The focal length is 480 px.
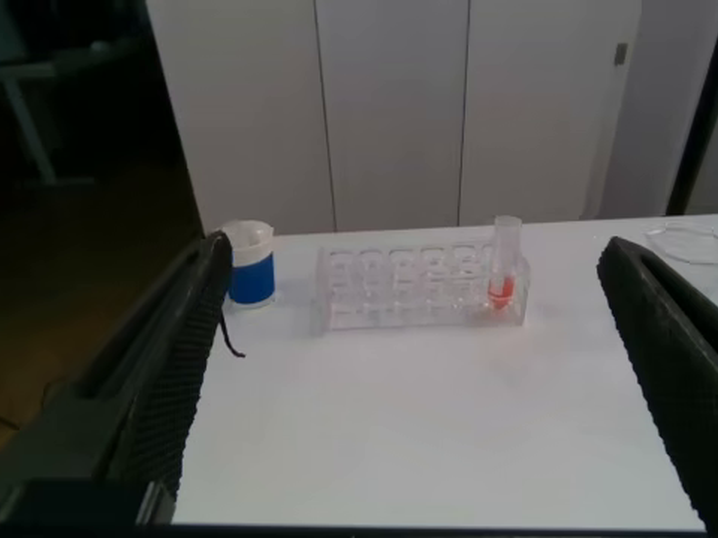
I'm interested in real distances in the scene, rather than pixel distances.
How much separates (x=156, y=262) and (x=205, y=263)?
7.730 feet

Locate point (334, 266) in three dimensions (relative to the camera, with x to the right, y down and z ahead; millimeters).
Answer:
(-29, -3, 570)

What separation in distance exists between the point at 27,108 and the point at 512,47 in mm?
3319

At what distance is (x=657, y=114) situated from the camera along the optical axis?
4.094 feet

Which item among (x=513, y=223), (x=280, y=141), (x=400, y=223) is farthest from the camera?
(x=400, y=223)

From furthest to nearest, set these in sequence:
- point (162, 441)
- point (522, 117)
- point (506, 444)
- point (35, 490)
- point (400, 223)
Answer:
point (400, 223), point (522, 117), point (506, 444), point (162, 441), point (35, 490)

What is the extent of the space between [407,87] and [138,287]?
1449mm

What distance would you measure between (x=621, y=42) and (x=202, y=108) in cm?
101.1

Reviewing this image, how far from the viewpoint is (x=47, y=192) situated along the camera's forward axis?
310.7 cm

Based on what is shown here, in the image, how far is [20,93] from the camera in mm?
3154

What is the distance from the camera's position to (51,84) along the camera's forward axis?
3205 millimetres

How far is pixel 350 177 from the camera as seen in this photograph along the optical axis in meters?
1.468

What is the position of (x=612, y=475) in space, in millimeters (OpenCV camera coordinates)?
(208, 170, 389)

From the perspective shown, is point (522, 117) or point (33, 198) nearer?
point (522, 117)

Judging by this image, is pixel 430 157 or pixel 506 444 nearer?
pixel 506 444

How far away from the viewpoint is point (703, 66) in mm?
1144

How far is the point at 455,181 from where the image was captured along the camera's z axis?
1.477 meters

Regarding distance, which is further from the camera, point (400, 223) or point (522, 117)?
point (400, 223)

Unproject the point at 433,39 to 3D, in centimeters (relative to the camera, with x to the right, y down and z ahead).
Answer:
(19.6, -60.7, 126.8)

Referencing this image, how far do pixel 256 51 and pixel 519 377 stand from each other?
1.094 m

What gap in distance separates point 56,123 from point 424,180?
3010 mm

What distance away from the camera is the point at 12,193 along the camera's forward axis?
312.8 cm

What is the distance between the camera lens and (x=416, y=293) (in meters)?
0.548
